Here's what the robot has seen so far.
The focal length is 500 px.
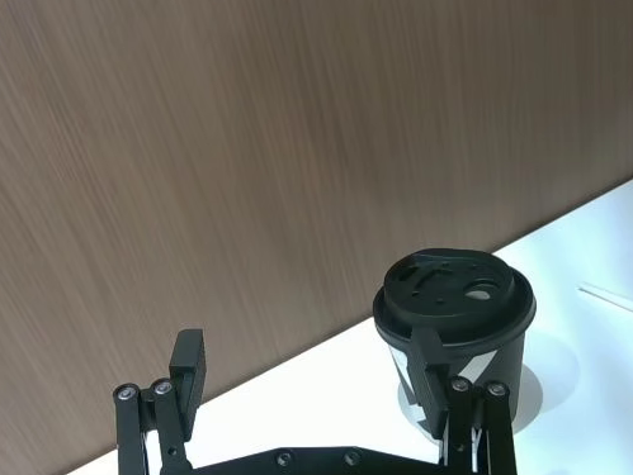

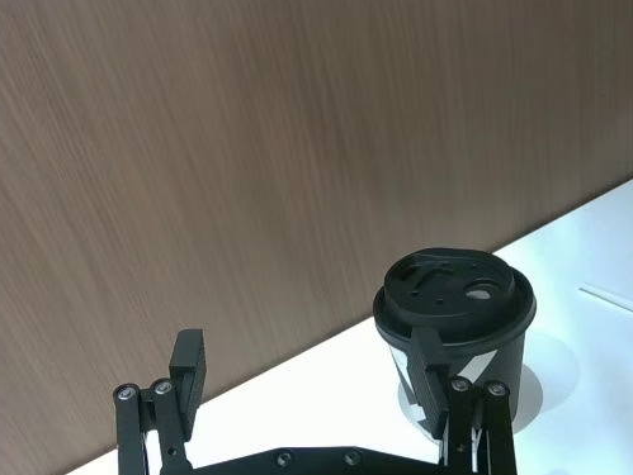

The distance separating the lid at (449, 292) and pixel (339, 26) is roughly 21.5 cm.
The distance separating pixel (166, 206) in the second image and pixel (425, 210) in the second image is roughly 23.5 cm.
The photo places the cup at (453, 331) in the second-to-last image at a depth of 26.1 cm.
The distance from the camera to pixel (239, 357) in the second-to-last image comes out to 41.4 cm.
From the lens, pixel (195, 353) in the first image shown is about 16.5 cm away.
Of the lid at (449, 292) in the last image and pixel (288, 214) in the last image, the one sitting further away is pixel (288, 214) in the last image.
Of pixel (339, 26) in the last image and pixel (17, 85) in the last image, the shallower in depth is pixel (17, 85) in the last image.
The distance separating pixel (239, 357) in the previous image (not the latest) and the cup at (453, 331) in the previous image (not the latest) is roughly 21.1 cm.
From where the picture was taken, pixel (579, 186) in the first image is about 55.8 cm away.
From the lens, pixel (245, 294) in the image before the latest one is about 40.0 cm away.
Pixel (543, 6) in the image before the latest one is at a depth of 45.8 cm.
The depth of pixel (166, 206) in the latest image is 34.9 cm.
